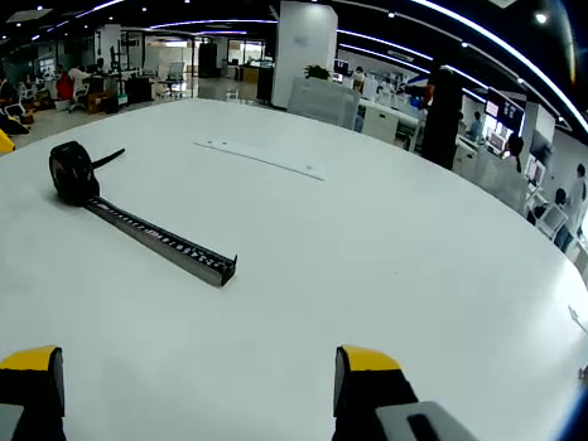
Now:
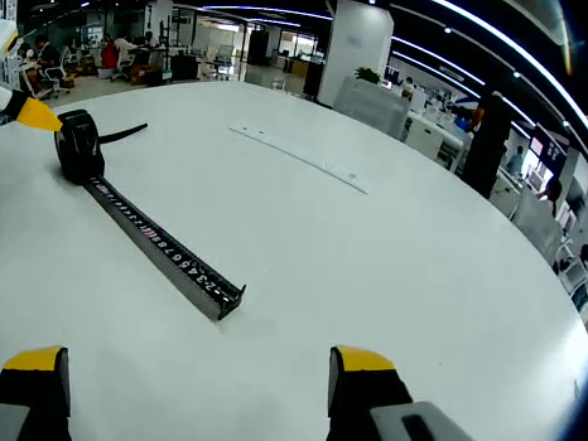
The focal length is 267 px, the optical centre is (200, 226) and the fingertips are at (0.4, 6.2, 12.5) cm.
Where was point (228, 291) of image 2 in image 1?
[224, 262]
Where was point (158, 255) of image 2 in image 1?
[163, 248]
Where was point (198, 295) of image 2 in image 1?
[202, 270]
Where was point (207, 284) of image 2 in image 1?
[207, 261]
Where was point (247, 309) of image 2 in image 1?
[242, 276]
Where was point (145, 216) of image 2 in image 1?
[145, 221]
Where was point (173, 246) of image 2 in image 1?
[174, 239]
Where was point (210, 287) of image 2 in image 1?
[210, 263]
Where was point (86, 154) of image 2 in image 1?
[83, 179]
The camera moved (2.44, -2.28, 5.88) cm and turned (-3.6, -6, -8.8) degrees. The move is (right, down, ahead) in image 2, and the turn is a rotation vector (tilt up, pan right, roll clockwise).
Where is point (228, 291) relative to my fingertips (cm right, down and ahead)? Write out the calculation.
Same point in image 1: (224, 262)
Lens distortion: small
Without the rotation = (224, 262) rotated by (3.6, 6, 8.8) degrees = (248, 251)
Shift in y = 251 - 291 = -40 px
Pixels from centre = 251 - 226 = 25 px
Depth = (focal length * move down - pixels from centre * move ahead) / shift = (267 * (-2.28) - 25 * 5.88) / (-40) = (-608.76 - 147) / (-40) = -755.76 / (-40) = 18.9 cm
Right of the camera = (x - centre x) * depth / focal length = (228 - 200) * 18.9 / 267 = 2.0 cm
Down from the camera = (y - centre y) * depth / focal length = (291 - 226) * 18.9 / 267 = 4.6 cm
Offset = (right, down, depth) - fingertips = (2.0, 4.6, 18.9) - (0.4, 6.2, 12.5) = (1.6, -1.6, 6.4) cm
Between the fingers? no
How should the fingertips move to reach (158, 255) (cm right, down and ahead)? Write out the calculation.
Same point in image 1: (163, 248)
Lens distortion: small
Without the rotation = (163, 248) rotated by (3.6, 6, 8.8) degrees = (190, 227)
Shift in x = 190 - 158 = 32 px
Pixels from centre = 190 - 200 = -10 px
Depth = (focal length * move right - pixels from centre * move ahead) / shift = (267 * 2.44 - (-10) * 5.88) / 32 = (651.48 - (-58.8)) / 32 = 710.28 / 32 = 22.2 cm
Right of the camera = (x - centre x) * depth / focal length = (158 - 200) * 22.2 / 267 = -3.5 cm
Down from the camera = (y - centre y) * depth / focal length = (255 - 226) * 22.2 / 267 = 2.4 cm
Offset = (right, down, depth) - fingertips = (-3.5, 2.4, 22.2) - (0.4, 6.2, 12.5) = (-3.9, -3.8, 9.7) cm
Between the fingers? no
